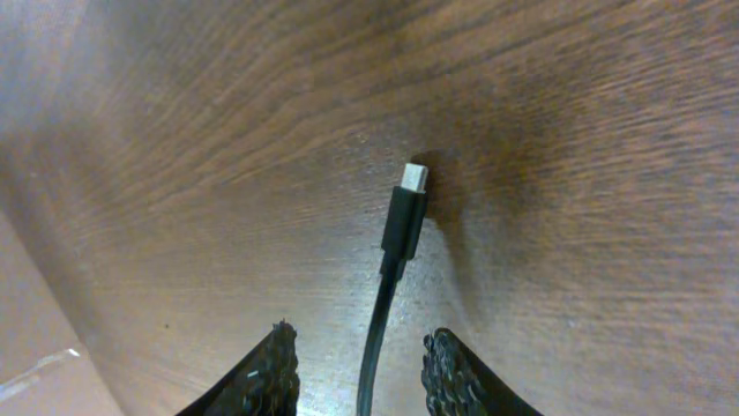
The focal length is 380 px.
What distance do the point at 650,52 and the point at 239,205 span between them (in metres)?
0.155

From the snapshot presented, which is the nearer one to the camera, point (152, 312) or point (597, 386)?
point (597, 386)

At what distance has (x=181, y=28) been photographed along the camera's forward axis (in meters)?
0.151

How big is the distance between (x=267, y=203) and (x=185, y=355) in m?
0.227

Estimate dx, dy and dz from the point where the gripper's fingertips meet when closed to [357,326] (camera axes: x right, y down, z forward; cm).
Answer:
(-0.3, 1.4, 5.7)

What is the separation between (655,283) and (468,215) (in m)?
0.044

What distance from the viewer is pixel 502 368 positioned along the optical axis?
4.52 inches

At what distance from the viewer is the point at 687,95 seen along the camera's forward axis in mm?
67

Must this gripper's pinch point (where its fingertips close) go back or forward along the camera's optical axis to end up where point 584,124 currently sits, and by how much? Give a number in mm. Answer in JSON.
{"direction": "back", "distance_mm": 17}

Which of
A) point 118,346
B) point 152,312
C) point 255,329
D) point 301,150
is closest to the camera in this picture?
point 301,150

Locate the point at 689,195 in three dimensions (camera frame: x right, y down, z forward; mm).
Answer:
(63, -2, 72)

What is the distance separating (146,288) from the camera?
312 millimetres

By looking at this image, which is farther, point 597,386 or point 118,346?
point 118,346

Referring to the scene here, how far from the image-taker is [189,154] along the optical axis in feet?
0.602

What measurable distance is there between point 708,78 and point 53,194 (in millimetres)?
511

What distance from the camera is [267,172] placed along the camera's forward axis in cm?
15.1

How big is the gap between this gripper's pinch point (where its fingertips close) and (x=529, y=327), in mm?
47

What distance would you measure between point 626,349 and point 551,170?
0.048 meters

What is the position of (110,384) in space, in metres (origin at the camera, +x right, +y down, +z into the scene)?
(-0.451, 0.313, 0.654)

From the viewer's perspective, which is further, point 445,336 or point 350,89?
point 350,89

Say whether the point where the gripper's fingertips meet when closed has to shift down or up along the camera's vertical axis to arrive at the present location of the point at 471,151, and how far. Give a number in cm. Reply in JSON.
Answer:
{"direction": "up", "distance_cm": 4.9}

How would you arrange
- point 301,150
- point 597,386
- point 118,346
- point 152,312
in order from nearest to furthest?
point 597,386 → point 301,150 → point 152,312 → point 118,346

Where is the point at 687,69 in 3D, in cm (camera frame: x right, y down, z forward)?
(5.7, -2.4, 6.6)

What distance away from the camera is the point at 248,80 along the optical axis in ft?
0.451

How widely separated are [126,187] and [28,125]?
0.194 meters

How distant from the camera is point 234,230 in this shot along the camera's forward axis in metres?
0.184

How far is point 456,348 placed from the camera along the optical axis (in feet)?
0.257
